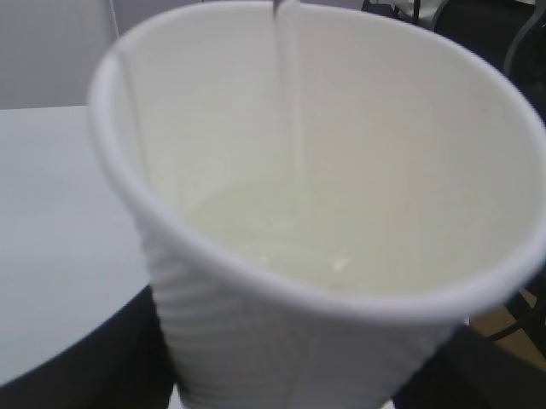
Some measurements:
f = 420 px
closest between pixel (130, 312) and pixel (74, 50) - Pixel (130, 312).
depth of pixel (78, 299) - 12.2 inches.
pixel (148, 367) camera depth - 3.1 inches.
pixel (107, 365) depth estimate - 2.6 inches.
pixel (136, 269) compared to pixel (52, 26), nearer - Pixel (136, 269).
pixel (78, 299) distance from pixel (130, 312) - 10.3 inches.
